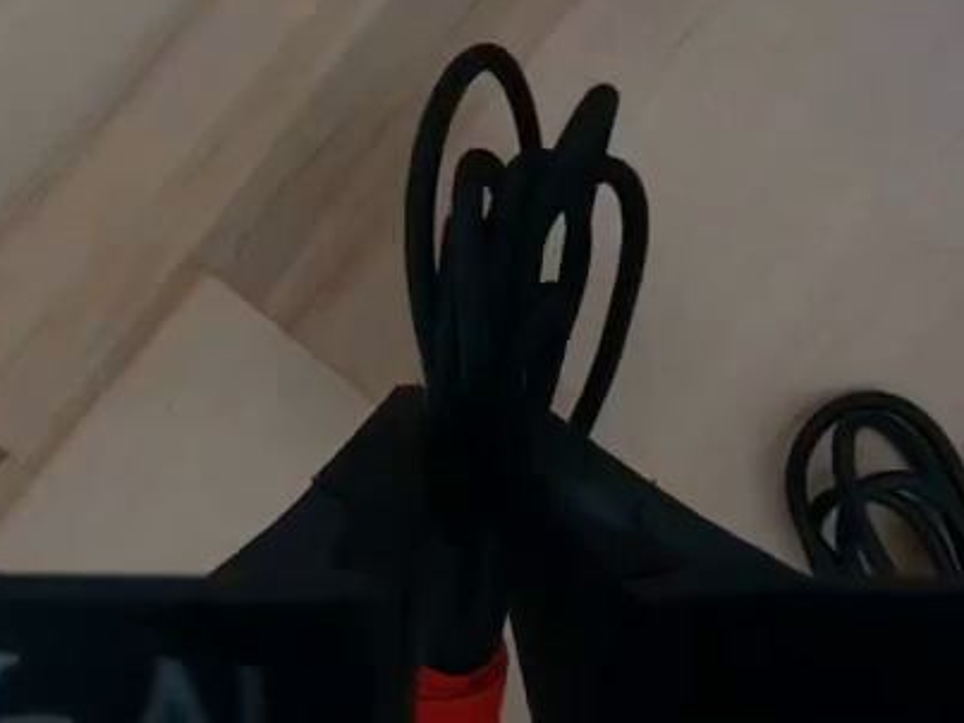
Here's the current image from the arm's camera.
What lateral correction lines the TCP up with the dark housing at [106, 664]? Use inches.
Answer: left: 0.9
